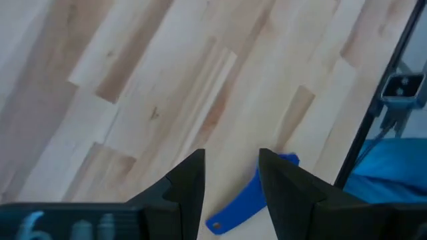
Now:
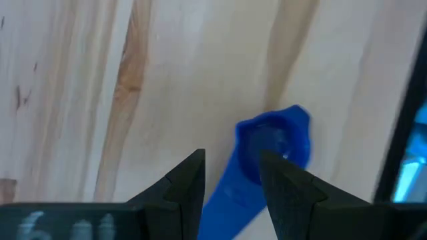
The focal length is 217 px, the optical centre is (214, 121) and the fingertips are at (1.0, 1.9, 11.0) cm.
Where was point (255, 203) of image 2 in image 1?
[258, 206]
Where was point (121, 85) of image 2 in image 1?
[207, 119]
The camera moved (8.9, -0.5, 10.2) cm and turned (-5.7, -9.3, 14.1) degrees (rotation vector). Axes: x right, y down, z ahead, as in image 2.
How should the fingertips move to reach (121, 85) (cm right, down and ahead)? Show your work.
Same point in image 1: (207, 119)
Lens distortion: small
Corrected for the turn = (207, 119) rotated by (5.7, 9.3, -14.1) degrees = (239, 95)
Disparity in x = 239 − 121 = 118 px
Pixels from centre = 239 − 214 = 25 px
Depth = (focal length × move right − pixels from centre × move ahead) / disparity = (217 × 8.9 − 25 × 10.2) / 118 = (1931.3 − 255) / 118 = 1676.3 / 118 = 14.2 cm
Right of the camera = (x − centre x) × depth / focal length = (121 − 214) × 14.2 / 217 = -6.1 cm
Down from the camera = (y − centre y) × depth / focal length = (85 − 121) × 14.2 / 217 = -2.4 cm
Offset = (right, down, depth) − fingertips = (-6.1, -2.4, 14.2) − (1.0, 1.9, 11.0) = (-7.1, -4.3, 3.2) cm
If I closed now, would that point be between the fingertips? no
